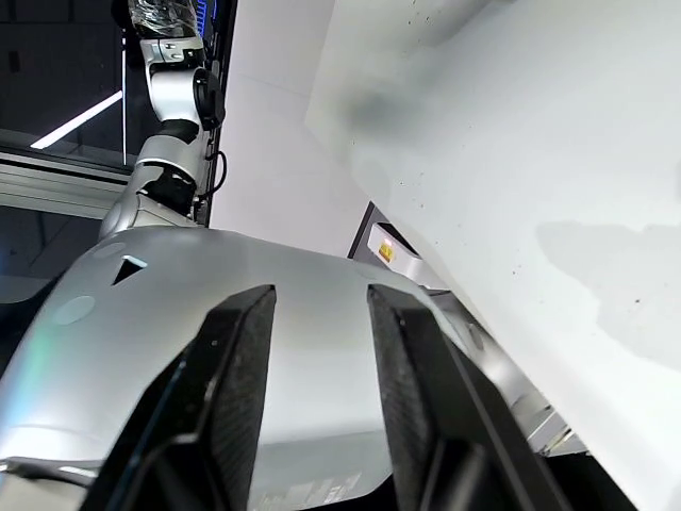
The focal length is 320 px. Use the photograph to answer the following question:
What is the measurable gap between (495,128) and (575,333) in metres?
0.190

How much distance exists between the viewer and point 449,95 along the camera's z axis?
36.0cm

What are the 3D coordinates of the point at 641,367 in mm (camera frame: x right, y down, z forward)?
(176, 54, 185)

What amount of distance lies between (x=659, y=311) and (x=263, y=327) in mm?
222

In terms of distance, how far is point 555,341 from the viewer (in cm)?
23.1

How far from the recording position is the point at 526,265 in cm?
25.7

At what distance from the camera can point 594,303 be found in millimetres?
211

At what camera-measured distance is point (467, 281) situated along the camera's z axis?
1.026ft

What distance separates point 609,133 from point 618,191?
3.8 cm

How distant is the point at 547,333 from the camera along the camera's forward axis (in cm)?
23.7

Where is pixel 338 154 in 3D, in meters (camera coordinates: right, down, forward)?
(0.007, -0.242, 0.654)

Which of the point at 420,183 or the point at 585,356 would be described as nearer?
the point at 585,356

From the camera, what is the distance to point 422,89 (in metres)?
0.407

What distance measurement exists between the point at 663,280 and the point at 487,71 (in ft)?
0.787

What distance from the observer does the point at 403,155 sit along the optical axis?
43.3 cm

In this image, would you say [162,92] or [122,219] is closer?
[122,219]

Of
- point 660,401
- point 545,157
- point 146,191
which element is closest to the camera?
point 660,401

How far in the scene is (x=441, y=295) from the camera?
1.103 feet

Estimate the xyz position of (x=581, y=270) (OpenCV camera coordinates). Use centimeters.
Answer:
(16.7, -0.2, 22.0)

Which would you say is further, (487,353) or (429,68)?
(429,68)

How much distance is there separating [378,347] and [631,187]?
0.209 m

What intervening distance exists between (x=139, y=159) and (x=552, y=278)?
0.434 meters

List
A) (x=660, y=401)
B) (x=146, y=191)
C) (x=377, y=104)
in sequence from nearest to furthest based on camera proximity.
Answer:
(x=660, y=401) < (x=146, y=191) < (x=377, y=104)
